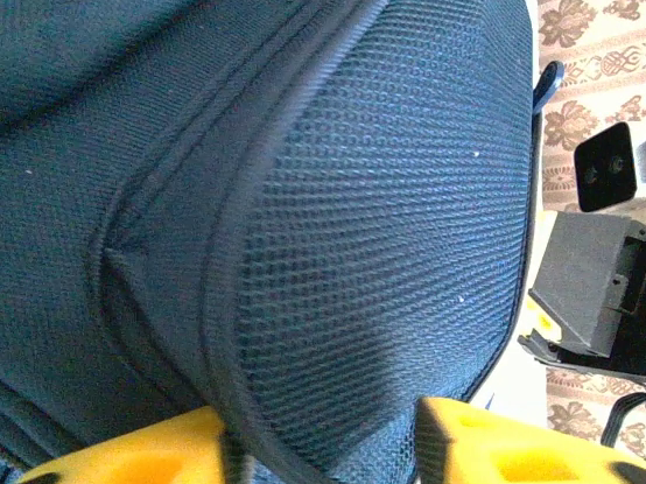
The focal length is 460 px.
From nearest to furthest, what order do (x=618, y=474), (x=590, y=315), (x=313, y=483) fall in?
(x=618, y=474) → (x=313, y=483) → (x=590, y=315)

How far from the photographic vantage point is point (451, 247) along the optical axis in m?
0.105

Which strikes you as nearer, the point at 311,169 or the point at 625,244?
the point at 311,169

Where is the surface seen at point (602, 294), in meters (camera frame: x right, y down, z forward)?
(0.114, 0.021, 0.183)

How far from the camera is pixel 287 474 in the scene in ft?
0.253

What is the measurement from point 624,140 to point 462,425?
214 millimetres

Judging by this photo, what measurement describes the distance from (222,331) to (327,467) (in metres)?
0.036

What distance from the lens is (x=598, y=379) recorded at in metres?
0.597

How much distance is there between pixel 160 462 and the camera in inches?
2.71

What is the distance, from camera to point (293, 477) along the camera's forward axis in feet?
0.254

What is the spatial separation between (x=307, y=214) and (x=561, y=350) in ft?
0.620

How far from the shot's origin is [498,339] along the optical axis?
127 mm

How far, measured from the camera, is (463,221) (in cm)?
10.9

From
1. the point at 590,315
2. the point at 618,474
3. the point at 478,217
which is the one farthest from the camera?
the point at 590,315

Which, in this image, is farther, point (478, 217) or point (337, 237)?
point (478, 217)

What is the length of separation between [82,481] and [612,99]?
2.286 feet

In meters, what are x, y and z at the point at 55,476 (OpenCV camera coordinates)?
(-0.037, 0.033, 0.062)

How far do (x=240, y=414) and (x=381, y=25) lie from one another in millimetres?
77

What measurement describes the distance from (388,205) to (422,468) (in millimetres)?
52

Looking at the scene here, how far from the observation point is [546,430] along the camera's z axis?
2.82 inches

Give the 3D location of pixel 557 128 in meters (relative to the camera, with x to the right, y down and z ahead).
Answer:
(0.328, -0.158, 0.632)

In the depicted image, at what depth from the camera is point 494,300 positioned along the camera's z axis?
122 millimetres

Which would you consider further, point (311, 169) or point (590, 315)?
point (590, 315)
